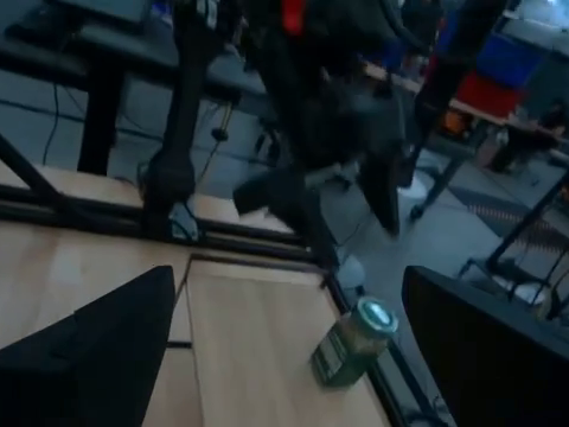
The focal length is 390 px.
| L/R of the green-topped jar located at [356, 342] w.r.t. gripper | Right. |
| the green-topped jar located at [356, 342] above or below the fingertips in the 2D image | Below. |
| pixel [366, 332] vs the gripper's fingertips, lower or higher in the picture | Lower. |
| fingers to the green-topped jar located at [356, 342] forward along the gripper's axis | 8.4 in. |
